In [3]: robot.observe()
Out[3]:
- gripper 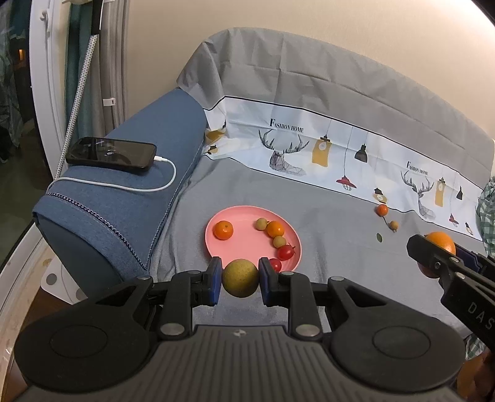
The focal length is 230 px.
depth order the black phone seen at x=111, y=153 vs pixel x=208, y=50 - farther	Pixel x=208, y=50
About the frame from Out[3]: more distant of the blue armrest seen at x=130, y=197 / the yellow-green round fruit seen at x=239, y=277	The blue armrest
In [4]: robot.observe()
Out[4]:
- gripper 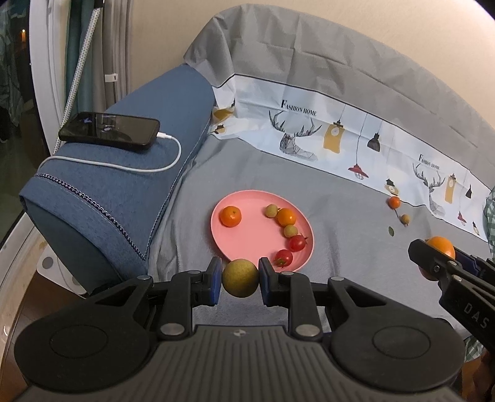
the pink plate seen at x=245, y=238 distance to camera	42.4 cm
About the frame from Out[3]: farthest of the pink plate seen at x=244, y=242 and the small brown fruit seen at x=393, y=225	The small brown fruit
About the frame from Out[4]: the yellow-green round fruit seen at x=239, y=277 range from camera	12.2 cm
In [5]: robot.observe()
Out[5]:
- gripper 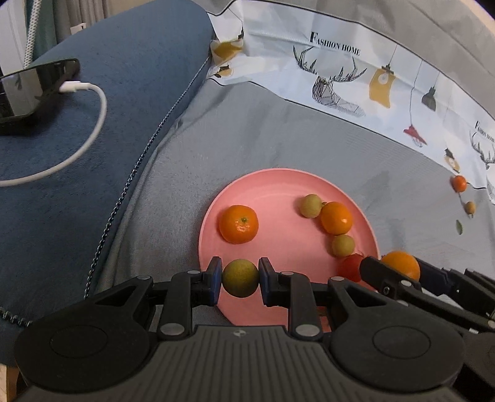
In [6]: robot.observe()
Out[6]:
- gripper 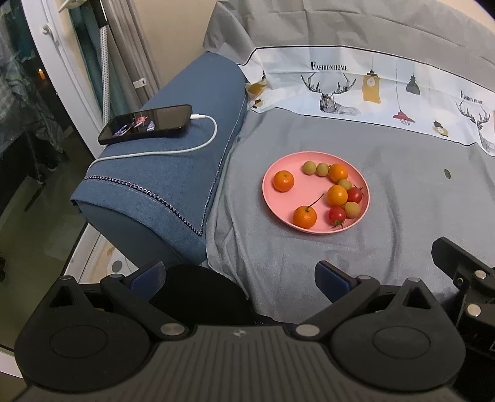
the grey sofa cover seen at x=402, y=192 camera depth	38.8 cm
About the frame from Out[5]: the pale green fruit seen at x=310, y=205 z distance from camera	25.6 cm
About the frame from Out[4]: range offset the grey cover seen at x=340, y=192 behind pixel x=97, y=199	36.0 cm
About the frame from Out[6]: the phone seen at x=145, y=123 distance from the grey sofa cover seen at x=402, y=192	50.1 cm
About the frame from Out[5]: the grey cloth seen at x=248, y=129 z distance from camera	33.0 cm
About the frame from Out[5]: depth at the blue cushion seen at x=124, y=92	18.2 cm
